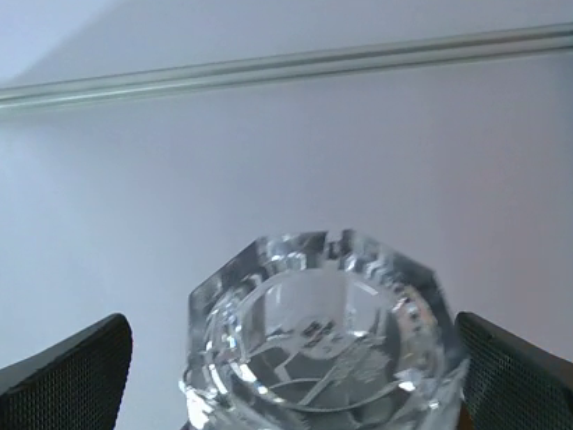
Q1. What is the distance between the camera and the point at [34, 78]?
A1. About 33.7 in.

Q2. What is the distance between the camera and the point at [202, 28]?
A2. About 29.7 in.

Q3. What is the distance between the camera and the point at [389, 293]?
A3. About 4.7 in.

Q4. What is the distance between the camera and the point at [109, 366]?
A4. About 5.2 in.

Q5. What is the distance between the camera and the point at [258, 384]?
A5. About 4.2 in.

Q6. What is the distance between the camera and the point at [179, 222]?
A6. About 32.8 in.

